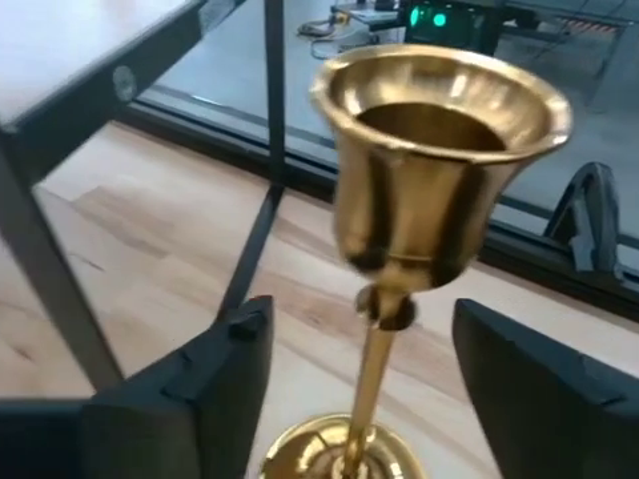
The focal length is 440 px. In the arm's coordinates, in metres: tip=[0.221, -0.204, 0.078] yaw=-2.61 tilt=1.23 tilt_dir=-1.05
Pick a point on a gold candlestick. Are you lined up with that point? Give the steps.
Gold candlestick: pixel (446, 119)
Where the gripper would land, going straight down: (366, 313)
Gap right in the image ~ 0.007 m
Gap up in the image ~ -0.009 m (measured in the arm's xy plane; from this camera angle, the point appears above the landing spot)
Image right, in the arm's axes = (cos(yaw), sin(yaw)) = (cos(-2.61), sin(-2.61)) = (-0.862, -0.507)
Image up, in the arm's axes = (-sin(yaw), cos(yaw)) = (0.507, -0.862)
Move = gap right * image right + gap up * image up = 0.007 * (-0.862, -0.507) + (-0.009) * (0.507, -0.862) = (-0.011, 0.004) m
New position = tip + move = (0.221, -0.204) + (-0.011, 0.004) = (0.210, -0.200) m
Distance to move = sqrt((-0.011)**2 + 0.004**2) = 0.012 m
Lined up (within 0.02 m)? 0.012 < 0.02, so yes
